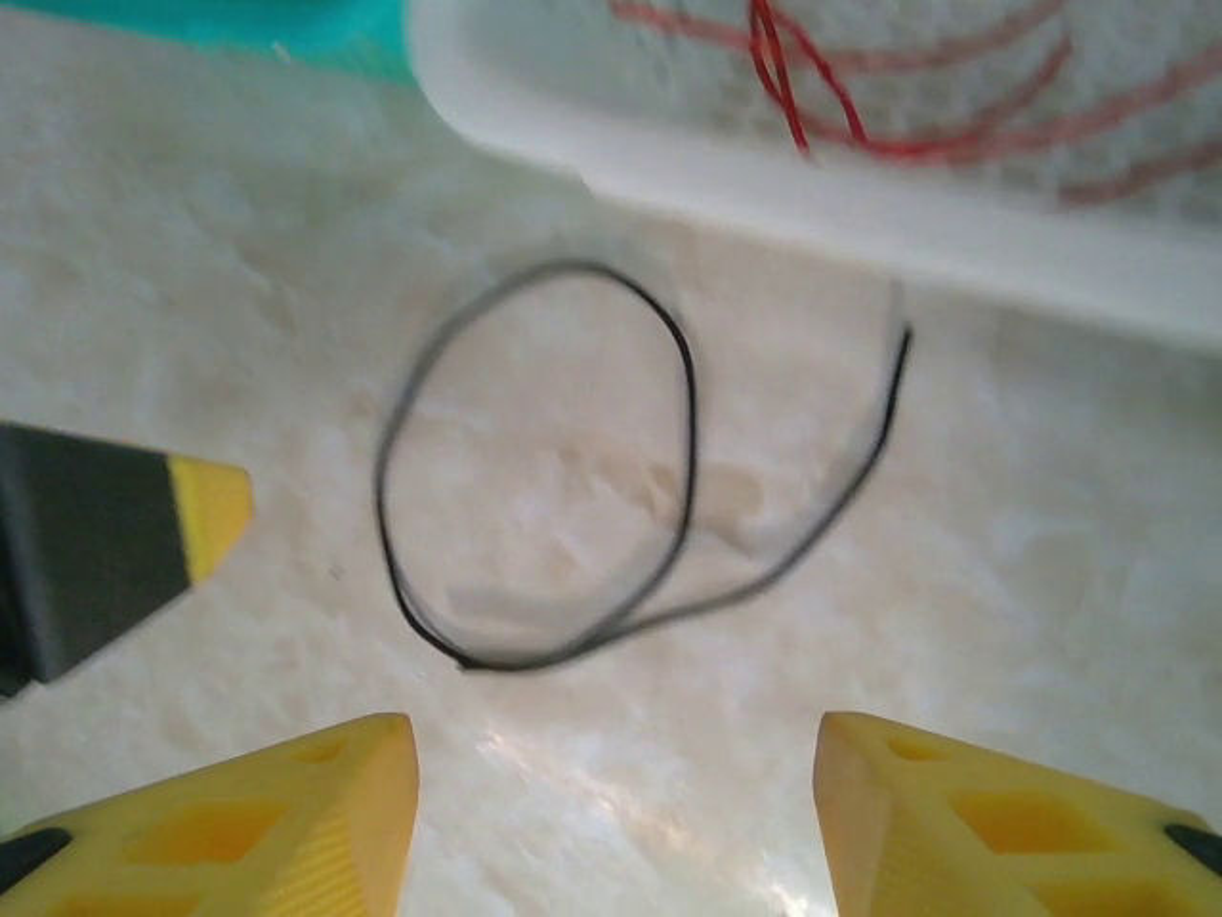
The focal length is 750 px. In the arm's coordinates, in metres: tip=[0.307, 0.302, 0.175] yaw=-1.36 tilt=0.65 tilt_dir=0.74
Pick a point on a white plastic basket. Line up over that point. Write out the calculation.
White plastic basket: at (1096, 224)
Spot straight below the gripper: (791, 623)
Gap right in the picture ≈ 0.070 m
Gap up in the picture ≈ 0.081 m
Picture right, in the arm's axes = (cos(yaw), sin(yaw)) = (cos(-1.36), sin(-1.36)) = (0.209, -0.978)
Picture up, in the arm's axes = (-sin(yaw), cos(yaw)) = (0.978, 0.209)
Move = gap right * picture right + gap up * picture up = 0.070 * (0.209, -0.978) + 0.081 * (0.978, 0.209) = (0.094, -0.052) m
New position = tip + move = (0.307, 0.302) + (0.094, -0.052) = (0.401, 0.250) m
Distance to move = sqrt(0.094^2 + (-0.052)^2) = 0.107 m
Lined up to begin with (within 0.02 m)? 0.107 >= 0.02, so no
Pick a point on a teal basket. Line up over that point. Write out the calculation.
Teal basket: at (358, 37)
Spot straight below the gripper: (791, 623)
Gap right in the picture ≈ -0.093 m
Gap up in the picture ≈ 0.158 m
Picture right, in the arm's axes = (cos(yaw), sin(yaw)) = (cos(-1.36), sin(-1.36)) = (0.209, -0.978)
Picture up, in the arm's axes = (-sin(yaw), cos(yaw)) = (0.978, 0.209)
Move = gap right * picture right + gap up * picture up = -0.093 * (0.209, -0.978) + 0.158 * (0.978, 0.209) = (0.135, 0.124) m
New position = tip + move = (0.307, 0.302) + (0.135, 0.124) = (0.442, 0.426) m
Distance to move = sqrt(0.135^2 + 0.124^2) = 0.183 m
Lined up to begin with (within 0.02 m)? 0.183 >= 0.02, so no
